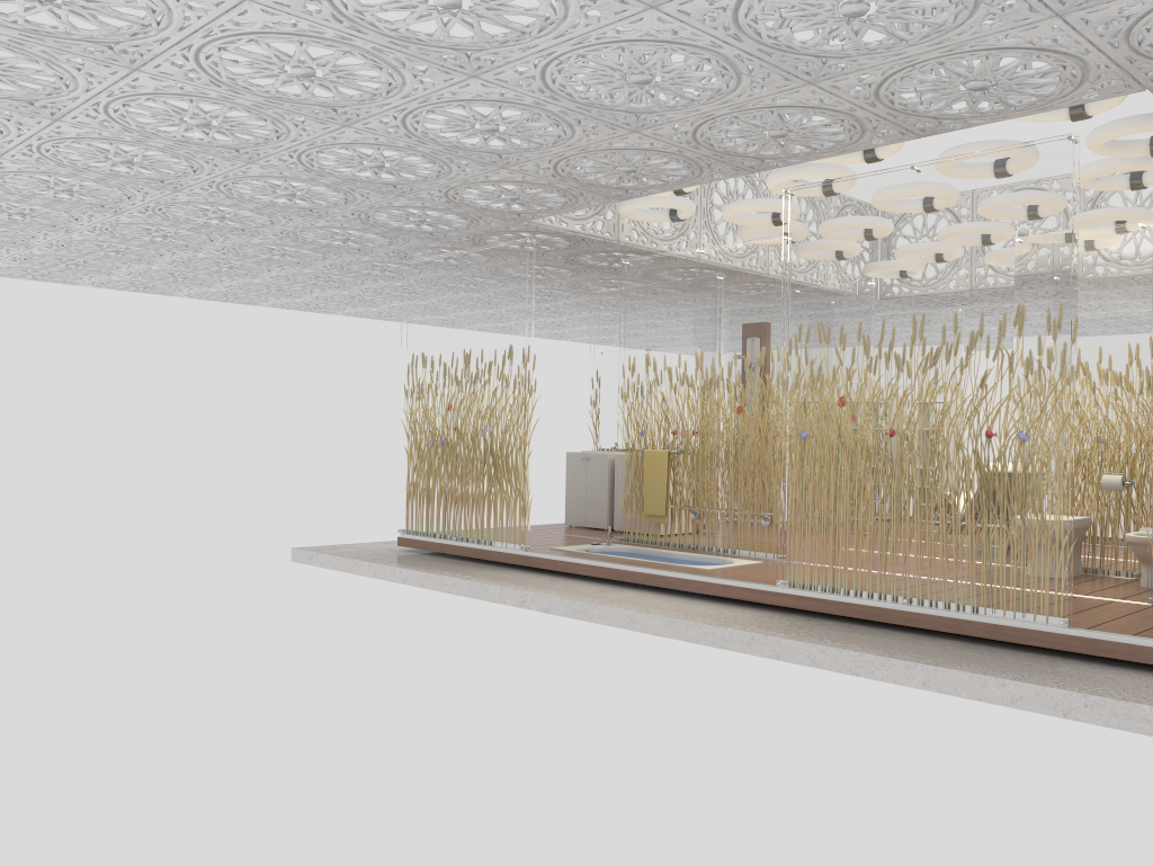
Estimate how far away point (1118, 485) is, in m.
7.31
